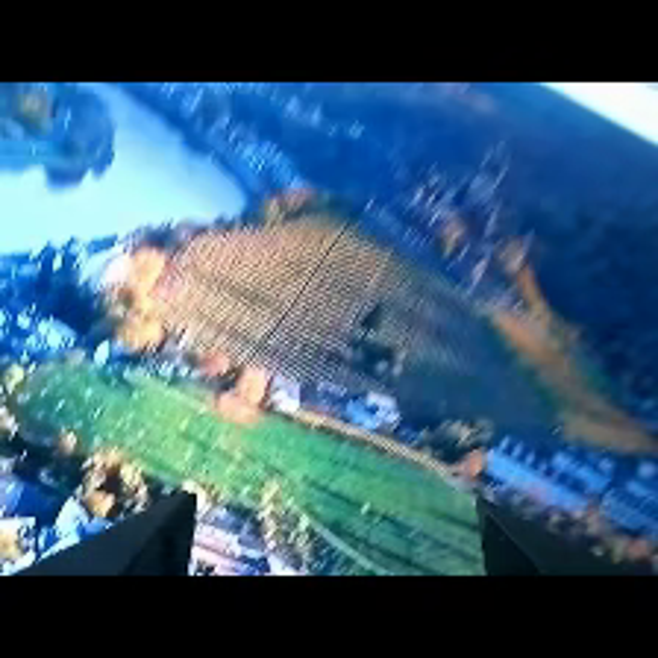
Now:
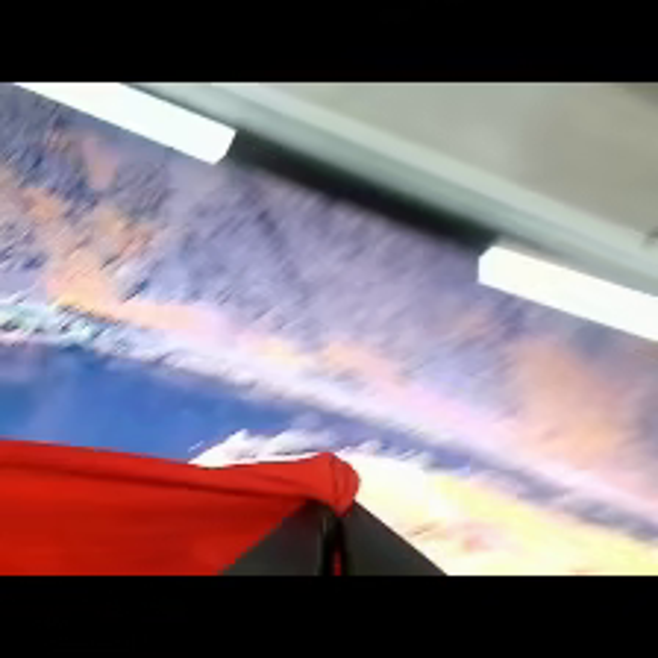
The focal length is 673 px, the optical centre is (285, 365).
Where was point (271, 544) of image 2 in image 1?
on the gripper
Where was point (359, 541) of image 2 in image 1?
on the gripper
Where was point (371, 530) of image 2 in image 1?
on the gripper
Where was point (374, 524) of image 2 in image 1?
on the gripper
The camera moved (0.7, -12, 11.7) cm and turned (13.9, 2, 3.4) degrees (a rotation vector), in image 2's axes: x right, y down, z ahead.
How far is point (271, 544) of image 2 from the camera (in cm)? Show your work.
Match in image 1: it moves with the camera, so can't triangulate
Depth ~ 12.7 cm
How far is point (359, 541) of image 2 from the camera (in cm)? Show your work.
Match in image 1: it moves with the camera, so can't triangulate
Depth ~ 13.2 cm
